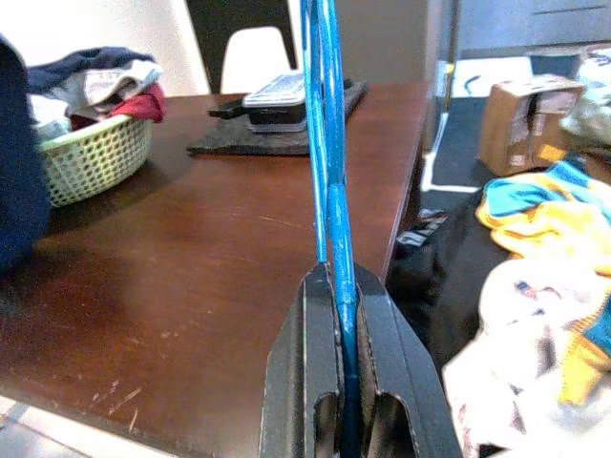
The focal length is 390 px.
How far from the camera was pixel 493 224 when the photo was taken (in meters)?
0.427

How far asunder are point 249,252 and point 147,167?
263 mm

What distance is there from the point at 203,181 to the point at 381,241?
0.242 m

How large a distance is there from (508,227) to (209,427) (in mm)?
348

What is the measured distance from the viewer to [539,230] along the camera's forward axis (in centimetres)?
39.2

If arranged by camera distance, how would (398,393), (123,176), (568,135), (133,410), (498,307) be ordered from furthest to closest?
(568,135) → (123,176) → (498,307) → (133,410) → (398,393)

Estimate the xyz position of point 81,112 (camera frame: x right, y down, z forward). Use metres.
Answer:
(-0.276, -0.136, 0.474)

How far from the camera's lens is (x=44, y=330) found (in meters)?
0.307

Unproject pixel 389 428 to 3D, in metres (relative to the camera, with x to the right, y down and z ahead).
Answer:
(0.014, 0.035, 0.066)

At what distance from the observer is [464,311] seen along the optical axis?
36.6 cm

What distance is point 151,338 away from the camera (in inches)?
11.18

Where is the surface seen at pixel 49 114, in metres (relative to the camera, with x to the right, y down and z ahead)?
(-0.284, -0.119, 0.426)

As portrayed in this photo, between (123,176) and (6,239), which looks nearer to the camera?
(6,239)

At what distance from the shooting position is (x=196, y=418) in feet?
0.758

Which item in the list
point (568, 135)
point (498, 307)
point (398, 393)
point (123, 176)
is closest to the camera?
point (398, 393)

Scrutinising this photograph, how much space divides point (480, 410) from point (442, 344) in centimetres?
6.0

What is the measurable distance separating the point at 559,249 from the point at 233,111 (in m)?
0.487

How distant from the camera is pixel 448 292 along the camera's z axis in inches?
15.01

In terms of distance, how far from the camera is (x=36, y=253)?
0.397 meters

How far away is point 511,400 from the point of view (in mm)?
325

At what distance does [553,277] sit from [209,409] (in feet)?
1.014

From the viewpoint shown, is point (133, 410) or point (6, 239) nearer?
point (133, 410)

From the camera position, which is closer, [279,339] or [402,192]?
[279,339]
